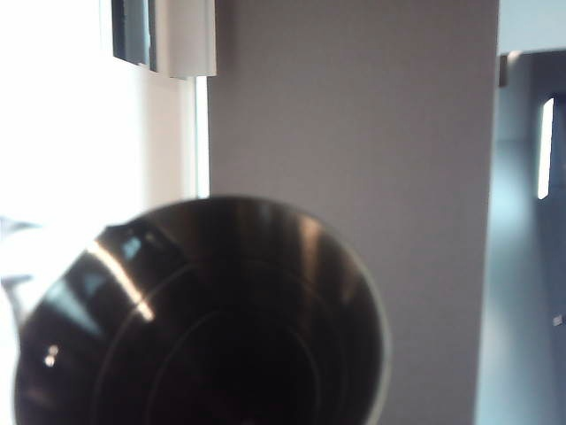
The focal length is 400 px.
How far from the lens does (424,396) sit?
421 millimetres

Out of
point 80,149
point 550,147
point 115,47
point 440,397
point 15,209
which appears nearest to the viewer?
point 15,209

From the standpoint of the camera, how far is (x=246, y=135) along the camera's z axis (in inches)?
18.60

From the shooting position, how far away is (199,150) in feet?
1.713

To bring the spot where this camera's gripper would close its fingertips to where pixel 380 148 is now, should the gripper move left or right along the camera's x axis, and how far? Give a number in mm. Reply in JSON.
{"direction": "right", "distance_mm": 104}

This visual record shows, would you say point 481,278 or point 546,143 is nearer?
point 481,278

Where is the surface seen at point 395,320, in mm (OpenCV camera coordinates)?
(113, 115, 425)

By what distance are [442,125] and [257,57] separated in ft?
0.705

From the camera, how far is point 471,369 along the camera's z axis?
40.1cm

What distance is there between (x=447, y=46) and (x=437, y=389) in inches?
13.34

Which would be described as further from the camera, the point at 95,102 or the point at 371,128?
the point at 371,128

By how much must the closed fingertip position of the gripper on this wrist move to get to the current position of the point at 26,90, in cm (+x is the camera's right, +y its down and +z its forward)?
(-18.4, -12.6, 20.2)

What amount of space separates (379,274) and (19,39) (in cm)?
37.4

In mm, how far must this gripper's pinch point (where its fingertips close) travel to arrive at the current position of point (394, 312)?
357

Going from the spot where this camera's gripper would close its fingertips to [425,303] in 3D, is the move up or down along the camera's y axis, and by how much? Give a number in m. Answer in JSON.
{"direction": "down", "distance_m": 0.057}

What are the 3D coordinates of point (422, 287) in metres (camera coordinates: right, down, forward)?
(0.137, 0.078, 0.411)

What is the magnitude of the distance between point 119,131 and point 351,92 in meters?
0.235

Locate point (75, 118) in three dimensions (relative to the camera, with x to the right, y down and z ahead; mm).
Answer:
(-179, -78, 341)

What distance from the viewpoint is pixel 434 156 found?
1.291 feet

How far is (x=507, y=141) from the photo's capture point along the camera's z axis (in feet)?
11.608

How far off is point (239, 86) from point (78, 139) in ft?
0.634

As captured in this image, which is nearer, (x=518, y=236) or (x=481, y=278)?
(x=481, y=278)

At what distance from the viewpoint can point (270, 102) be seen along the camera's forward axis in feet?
1.495

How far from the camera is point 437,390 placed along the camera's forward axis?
1.364 ft

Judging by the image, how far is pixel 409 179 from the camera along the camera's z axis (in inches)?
15.93

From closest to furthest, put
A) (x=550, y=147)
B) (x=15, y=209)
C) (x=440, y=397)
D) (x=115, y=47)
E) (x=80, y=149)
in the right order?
(x=15, y=209) → (x=80, y=149) → (x=115, y=47) → (x=440, y=397) → (x=550, y=147)

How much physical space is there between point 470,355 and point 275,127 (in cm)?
31.3
